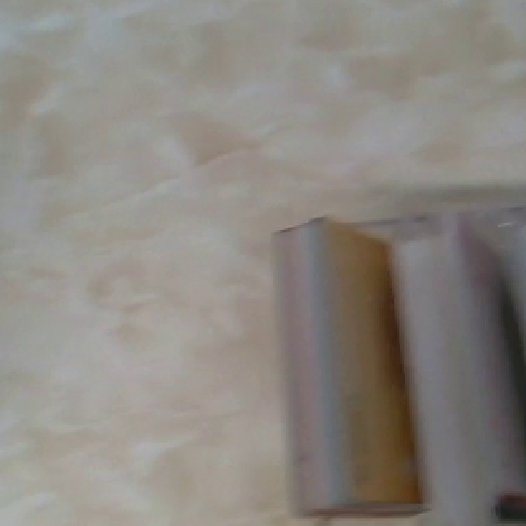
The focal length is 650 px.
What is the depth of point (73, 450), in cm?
27.8
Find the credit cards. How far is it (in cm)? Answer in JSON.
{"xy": [366, 361], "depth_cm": 18.8}
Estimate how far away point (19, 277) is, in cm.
31.5
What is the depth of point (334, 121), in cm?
30.0
